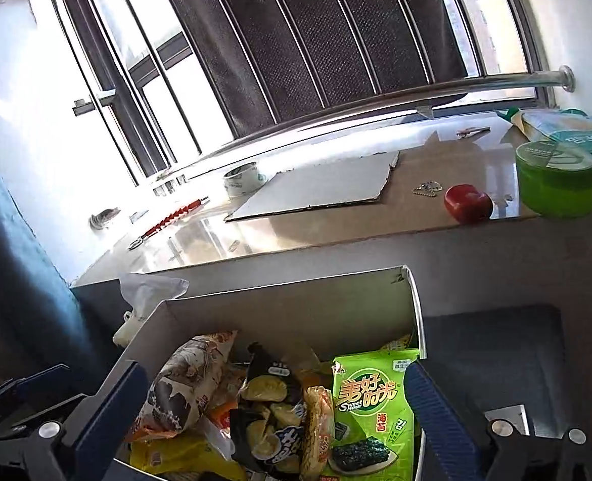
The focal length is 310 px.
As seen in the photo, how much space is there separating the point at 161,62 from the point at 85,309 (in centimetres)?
66.7

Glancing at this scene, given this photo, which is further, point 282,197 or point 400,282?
point 282,197

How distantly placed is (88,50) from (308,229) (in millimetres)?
982

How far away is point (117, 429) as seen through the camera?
7.0 centimetres

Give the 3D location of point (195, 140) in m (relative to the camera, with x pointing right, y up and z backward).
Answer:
(-0.275, 0.287, -0.813)

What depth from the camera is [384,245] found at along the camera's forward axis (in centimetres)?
31.9

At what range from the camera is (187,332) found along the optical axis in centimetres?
36.4

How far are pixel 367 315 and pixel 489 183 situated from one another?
0.234m

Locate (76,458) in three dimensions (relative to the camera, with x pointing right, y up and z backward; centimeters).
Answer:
(-5.3, -5.2, -4.7)

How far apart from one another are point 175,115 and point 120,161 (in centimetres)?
22.9

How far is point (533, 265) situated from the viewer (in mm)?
270

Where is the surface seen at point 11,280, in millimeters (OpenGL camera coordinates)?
(-553, -61, -413)

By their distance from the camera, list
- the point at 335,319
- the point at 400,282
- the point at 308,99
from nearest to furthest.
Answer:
the point at 400,282, the point at 335,319, the point at 308,99

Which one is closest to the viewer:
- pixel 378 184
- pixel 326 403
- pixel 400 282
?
pixel 326 403

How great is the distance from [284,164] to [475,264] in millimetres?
517

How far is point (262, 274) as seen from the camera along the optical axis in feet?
1.269

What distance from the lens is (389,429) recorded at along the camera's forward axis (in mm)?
194

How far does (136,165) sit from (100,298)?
514mm

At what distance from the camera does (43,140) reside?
1.896ft

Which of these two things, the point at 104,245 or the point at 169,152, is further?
the point at 169,152

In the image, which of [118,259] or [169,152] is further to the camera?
[169,152]

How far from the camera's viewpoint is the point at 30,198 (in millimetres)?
532

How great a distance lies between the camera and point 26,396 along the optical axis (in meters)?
0.146
